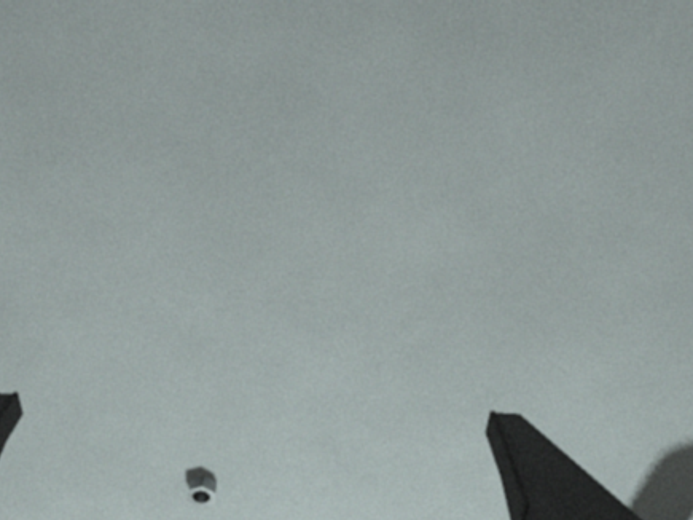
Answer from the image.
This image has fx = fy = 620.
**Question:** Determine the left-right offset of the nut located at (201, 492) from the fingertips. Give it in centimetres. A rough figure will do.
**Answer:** left by 4 centimetres

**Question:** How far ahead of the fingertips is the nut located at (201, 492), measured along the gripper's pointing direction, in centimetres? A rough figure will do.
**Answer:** 12 centimetres

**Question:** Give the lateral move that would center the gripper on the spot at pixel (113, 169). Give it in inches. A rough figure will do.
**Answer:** left by 2 inches

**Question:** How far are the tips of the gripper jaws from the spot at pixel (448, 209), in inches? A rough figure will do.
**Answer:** 5 inches

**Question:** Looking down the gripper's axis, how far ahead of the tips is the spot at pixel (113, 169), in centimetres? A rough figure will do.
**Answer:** 11 centimetres

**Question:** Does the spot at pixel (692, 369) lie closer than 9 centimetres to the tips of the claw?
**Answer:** no

